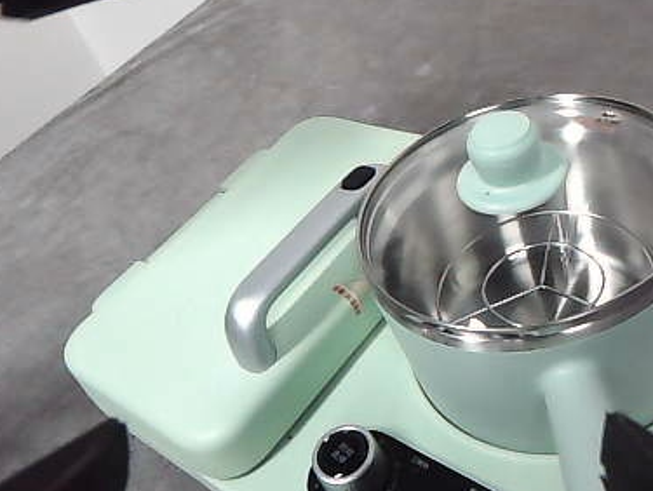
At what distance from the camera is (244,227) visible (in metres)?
0.514

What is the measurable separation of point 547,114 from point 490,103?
0.296m

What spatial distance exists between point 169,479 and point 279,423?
0.419 feet

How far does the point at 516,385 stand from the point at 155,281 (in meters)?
0.265

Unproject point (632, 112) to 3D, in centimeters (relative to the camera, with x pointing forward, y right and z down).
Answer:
(36.5, 14.4, -6.3)

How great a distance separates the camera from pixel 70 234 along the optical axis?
75.9 centimetres

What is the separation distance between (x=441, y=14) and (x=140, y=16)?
809 mm

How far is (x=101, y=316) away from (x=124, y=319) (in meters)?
0.020

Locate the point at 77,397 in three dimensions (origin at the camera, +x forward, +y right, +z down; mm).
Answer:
(590, -183, 113)

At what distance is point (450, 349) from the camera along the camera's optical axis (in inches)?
12.78

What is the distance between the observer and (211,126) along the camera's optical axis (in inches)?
32.12

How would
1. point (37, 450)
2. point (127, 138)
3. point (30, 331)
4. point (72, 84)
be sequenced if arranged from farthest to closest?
point (72, 84) → point (127, 138) → point (30, 331) → point (37, 450)

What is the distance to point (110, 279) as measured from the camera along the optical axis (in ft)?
2.242

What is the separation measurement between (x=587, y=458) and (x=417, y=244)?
0.464ft

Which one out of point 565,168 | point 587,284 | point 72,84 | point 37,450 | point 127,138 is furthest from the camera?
point 72,84

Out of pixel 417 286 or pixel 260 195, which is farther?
pixel 260 195

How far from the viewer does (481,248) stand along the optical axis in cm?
38.6

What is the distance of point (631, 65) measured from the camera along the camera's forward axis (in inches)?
25.09

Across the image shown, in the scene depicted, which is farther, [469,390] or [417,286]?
[417,286]

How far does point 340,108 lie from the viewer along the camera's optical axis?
0.752 metres

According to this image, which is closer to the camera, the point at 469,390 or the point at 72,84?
the point at 469,390

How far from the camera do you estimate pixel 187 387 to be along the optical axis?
429 mm

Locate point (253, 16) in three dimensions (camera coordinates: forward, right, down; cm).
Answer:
(98.1, -9.0, -28.3)
